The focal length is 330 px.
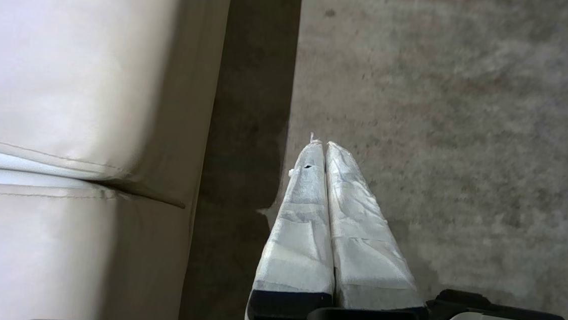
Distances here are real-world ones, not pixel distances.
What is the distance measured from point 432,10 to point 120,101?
0.767 metres

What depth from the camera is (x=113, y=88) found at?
0.252 meters

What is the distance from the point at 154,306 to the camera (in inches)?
13.20

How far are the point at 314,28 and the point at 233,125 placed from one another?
0.289 metres

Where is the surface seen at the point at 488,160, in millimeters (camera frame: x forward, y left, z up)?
(689, -439, -1)

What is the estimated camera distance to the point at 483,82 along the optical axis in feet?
2.395

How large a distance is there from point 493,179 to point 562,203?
6.12 inches

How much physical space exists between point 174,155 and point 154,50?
0.107 meters

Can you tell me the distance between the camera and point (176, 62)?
0.293 m

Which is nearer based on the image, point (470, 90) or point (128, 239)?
point (128, 239)

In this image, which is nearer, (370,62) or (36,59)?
(36,59)

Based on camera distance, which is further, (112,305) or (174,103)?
(174,103)

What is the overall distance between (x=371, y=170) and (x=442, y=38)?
0.362 metres

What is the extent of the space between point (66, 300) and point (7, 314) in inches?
1.27

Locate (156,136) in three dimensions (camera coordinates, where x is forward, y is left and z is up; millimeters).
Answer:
(274, 106, 19)

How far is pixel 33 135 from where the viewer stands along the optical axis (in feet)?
0.779

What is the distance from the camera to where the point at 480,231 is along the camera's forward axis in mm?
654

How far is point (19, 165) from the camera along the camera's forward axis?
9.22 inches

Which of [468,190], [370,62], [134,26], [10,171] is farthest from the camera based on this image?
[370,62]

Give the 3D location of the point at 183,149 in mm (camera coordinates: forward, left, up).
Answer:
(364, 111, 11)

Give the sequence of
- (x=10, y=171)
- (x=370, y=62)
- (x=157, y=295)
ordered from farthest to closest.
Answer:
(x=370, y=62) > (x=157, y=295) > (x=10, y=171)

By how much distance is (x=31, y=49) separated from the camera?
0.250 m

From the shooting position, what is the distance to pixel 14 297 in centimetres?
20.9
